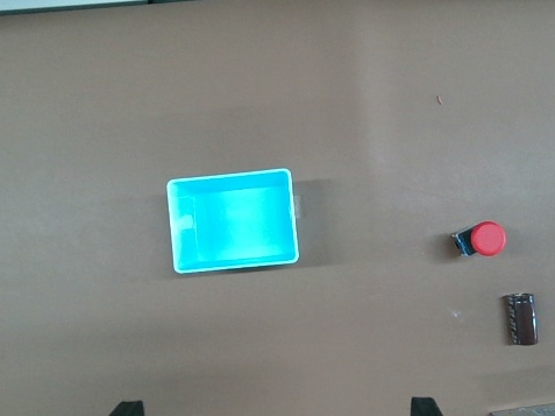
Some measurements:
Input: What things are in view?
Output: A bright blue bin, a small part with a round red top, a dark cylinder and two dark gripper tips are in view on or above a brown surface.
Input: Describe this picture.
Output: Seen from above, an empty bright blue bin sits on a brown surface, with a red-topped part and a dark cylinder off to the right and two dark gripper tips at the bottom edge.
Input: left or right of the jaws: the spot at (486, 239)
Output: Right
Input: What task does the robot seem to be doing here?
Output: Probably putting small parts into a bin
